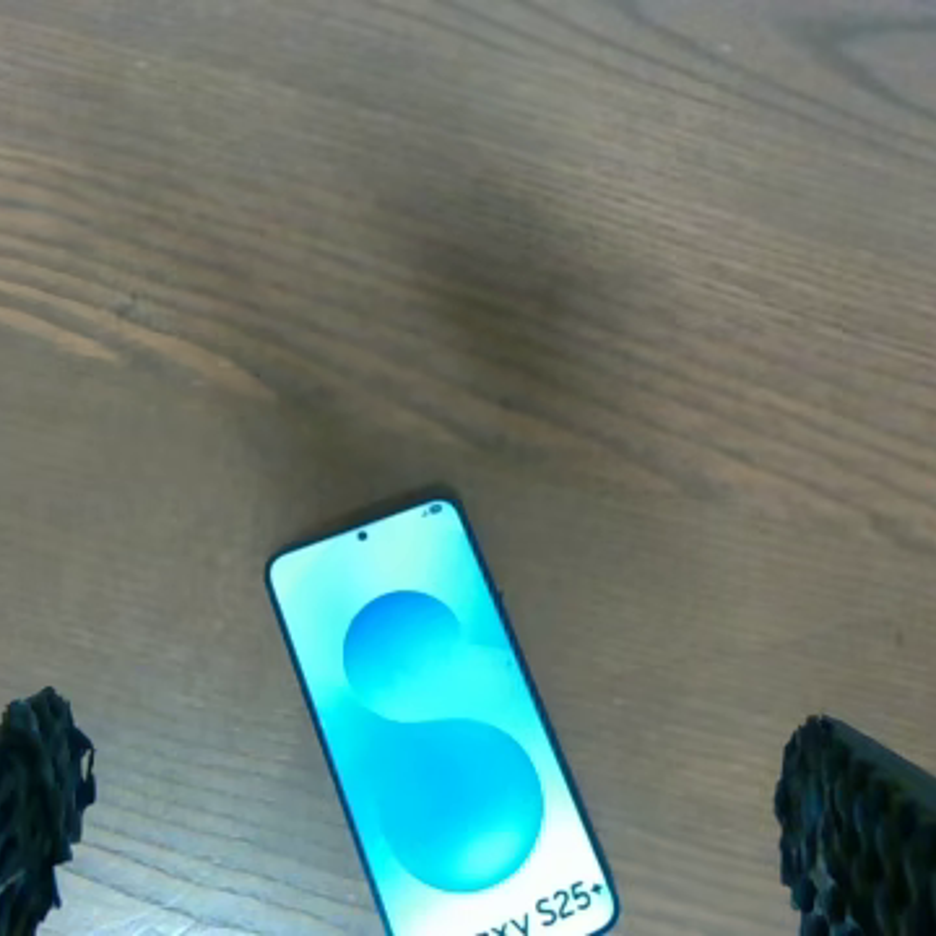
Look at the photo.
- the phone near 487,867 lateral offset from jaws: 1.9 cm right.
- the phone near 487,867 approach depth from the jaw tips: 12.0 cm.
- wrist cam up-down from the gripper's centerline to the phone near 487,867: 16.7 cm down.
